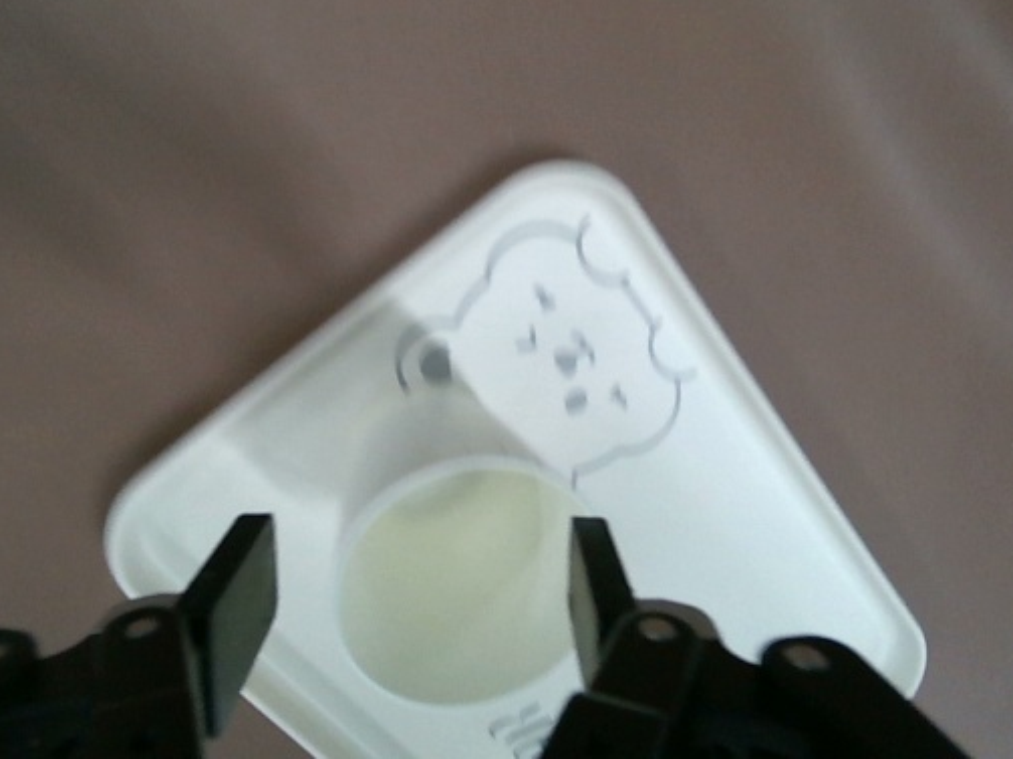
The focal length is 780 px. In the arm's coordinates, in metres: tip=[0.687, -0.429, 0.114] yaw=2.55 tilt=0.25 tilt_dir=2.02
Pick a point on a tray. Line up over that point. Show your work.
Tray: at (766, 488)
Going straight down, the gripper lands at: (369, 400)
Gap right in the picture ≈ 0.158 m
Gap up in the picture ≈ -0.054 m
Picture right, in the arm's axes = (cos(yaw), sin(yaw)) = (cos(2.55), sin(2.55)) = (-0.830, 0.558)
Picture up, in the arm's axes = (-sin(yaw), cos(yaw)) = (-0.558, -0.830)
Move = gap right * picture right + gap up * picture up = 0.158 * (-0.830, 0.558) + (-0.054) * (-0.558, -0.830) = (-0.101, 0.133) m
Target = tip + move = (0.687, -0.429) + (-0.101, 0.133) = (0.586, -0.296) m
Distance to move = sqrt((-0.101)^2 + 0.133^2) = 0.167 m
Lined up to begin with (within 0.02 m)? 0.167 >= 0.02, so no
